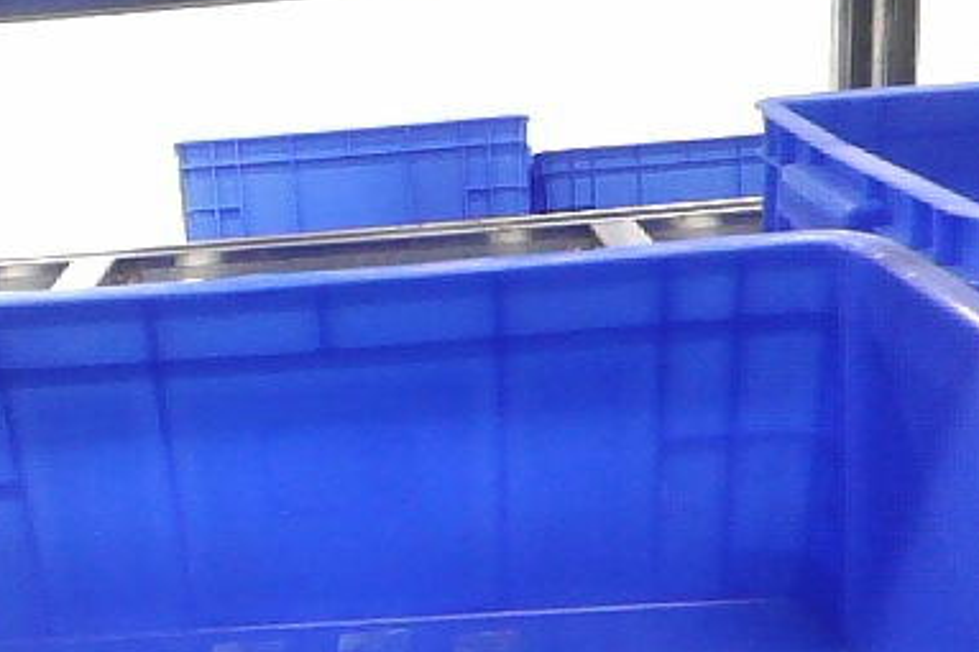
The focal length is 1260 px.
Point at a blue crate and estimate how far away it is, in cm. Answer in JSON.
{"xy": [458, 170], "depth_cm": 155.8}
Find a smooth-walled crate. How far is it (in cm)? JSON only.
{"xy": [724, 553], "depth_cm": 53.8}
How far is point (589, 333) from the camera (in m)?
0.501
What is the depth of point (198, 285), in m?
0.503
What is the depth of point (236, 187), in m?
1.560
